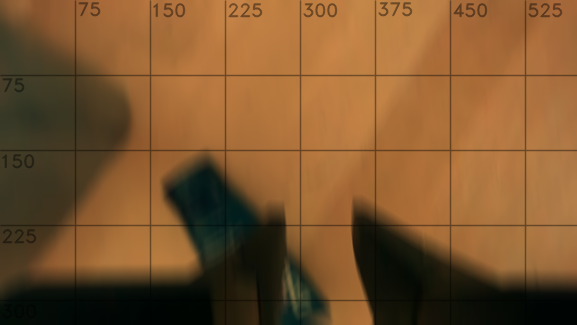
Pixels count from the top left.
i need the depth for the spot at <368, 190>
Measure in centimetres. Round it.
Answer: 17
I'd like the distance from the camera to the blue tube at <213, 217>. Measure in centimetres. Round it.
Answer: 14
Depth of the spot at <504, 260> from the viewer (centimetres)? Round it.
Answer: 17
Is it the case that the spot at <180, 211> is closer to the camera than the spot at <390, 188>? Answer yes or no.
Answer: yes
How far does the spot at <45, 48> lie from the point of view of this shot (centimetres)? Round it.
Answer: 14
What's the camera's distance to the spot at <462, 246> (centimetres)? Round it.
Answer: 17
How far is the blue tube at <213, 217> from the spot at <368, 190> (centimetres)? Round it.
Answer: 9
